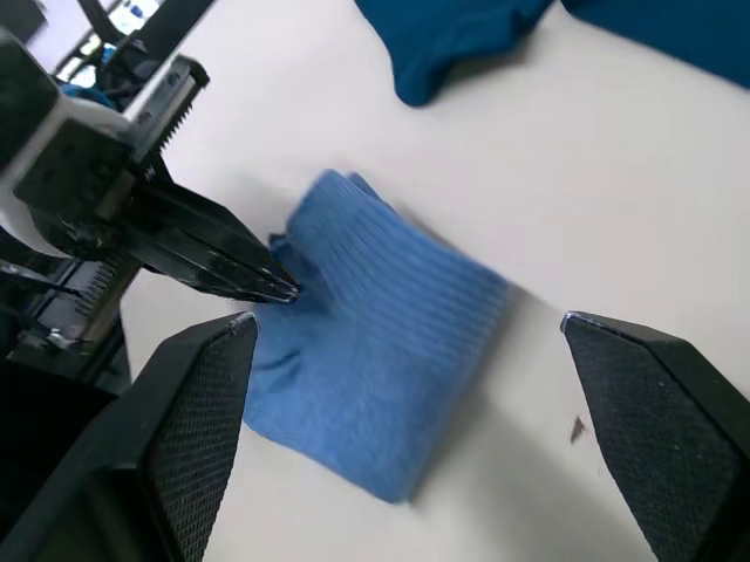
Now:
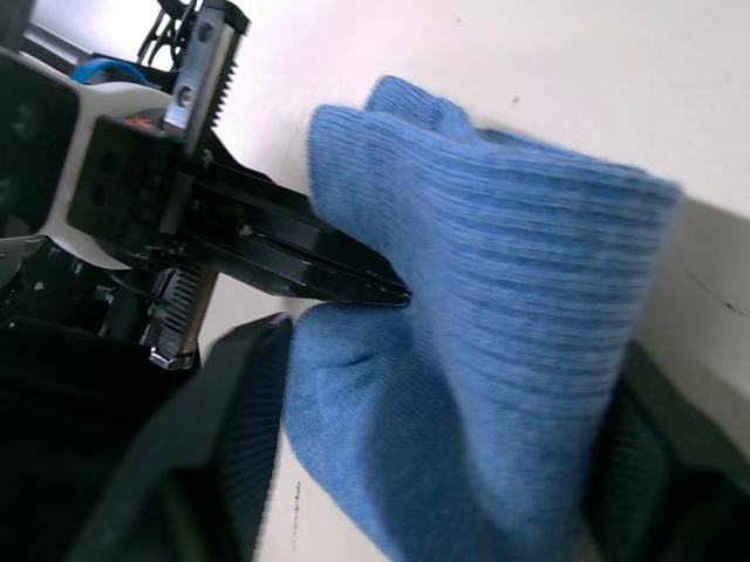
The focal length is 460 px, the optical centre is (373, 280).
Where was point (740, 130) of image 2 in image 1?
[495, 231]
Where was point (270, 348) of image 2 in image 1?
on the gripper
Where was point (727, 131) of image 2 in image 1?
[490, 231]
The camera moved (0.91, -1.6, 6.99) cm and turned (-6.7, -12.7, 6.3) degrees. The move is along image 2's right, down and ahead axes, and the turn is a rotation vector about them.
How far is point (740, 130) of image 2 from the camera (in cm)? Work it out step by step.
In image 1: (495, 231)
Lens distortion: too large to triangulate
Depth ≈ 8.6 cm
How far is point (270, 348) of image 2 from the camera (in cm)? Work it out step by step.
In image 1: it moves with the camera, so can't triangulate
Depth ≈ 8.6 cm
